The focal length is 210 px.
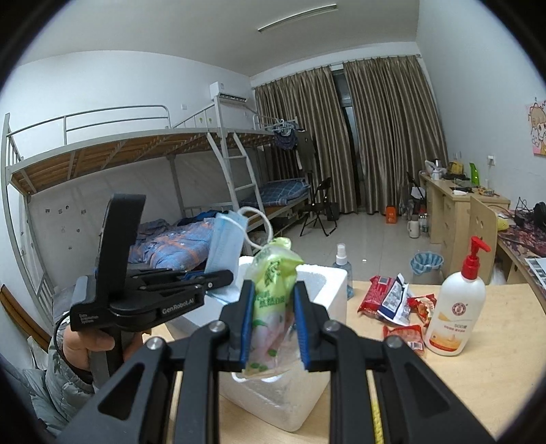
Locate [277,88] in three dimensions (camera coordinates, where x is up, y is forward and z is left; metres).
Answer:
(2.799, 3.392, -0.085)

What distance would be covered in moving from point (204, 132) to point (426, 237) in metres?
2.775

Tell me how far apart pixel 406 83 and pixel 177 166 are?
3.761 m

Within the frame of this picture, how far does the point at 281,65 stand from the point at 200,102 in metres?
1.865

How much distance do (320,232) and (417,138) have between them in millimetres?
2253

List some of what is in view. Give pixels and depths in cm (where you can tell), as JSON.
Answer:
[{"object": "green-and-white packet", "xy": [273, 270], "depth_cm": 10.7}, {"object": "pump bottle", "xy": [456, 307]}, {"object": "table", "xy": [478, 393]}]

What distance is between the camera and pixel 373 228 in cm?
275.8

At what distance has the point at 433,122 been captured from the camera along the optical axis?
87.65 inches

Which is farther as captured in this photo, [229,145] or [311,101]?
[311,101]

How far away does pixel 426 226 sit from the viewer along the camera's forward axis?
7.011 ft

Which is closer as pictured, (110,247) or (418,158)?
(110,247)

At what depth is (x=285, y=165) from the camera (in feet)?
12.795

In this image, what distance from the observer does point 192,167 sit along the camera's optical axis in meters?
2.682

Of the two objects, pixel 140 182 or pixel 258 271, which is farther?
pixel 140 182

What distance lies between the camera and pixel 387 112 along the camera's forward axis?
8.550ft

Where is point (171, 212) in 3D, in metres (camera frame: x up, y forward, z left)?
(0.259, 2.432, 1.296)

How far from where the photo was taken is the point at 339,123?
310.8cm

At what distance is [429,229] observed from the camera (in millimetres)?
2019
